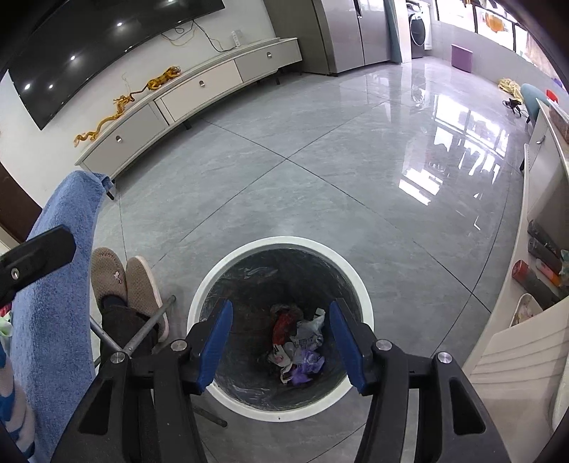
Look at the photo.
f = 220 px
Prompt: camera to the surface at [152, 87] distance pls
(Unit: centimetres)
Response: It's roughly 95.4 centimetres from the lens.

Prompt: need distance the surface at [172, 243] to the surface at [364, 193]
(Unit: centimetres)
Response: Best guess: 70.5 centimetres.

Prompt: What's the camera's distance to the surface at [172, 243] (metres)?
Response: It's roughly 0.759 metres from the lens.

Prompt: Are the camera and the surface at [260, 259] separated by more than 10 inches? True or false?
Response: true

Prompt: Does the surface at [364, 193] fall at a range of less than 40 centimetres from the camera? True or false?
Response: false

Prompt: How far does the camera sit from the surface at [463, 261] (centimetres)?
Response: Somewhere near 46.2 centimetres.

